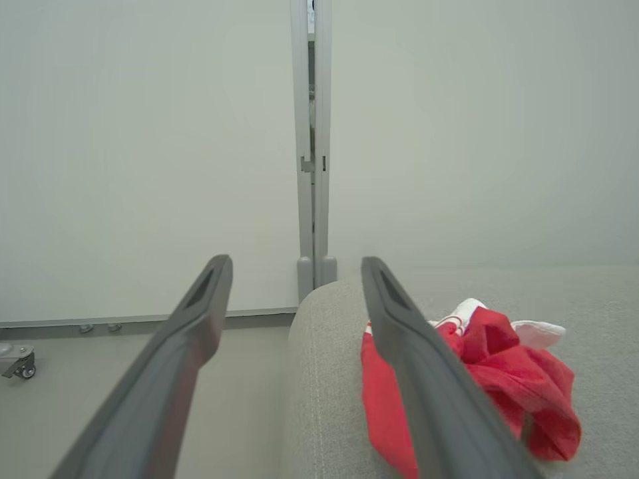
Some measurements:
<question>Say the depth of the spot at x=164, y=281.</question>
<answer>approx. 0.868 m</answer>
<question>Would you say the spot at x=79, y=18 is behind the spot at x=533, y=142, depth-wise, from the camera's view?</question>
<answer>no</answer>
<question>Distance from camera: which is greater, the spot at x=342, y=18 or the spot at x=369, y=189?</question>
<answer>the spot at x=369, y=189</answer>
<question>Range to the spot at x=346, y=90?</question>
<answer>approx. 0.739 m</answer>
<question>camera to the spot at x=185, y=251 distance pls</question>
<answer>approx. 0.841 m</answer>
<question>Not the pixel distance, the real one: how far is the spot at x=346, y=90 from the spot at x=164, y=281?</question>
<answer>approx. 0.681 m</answer>
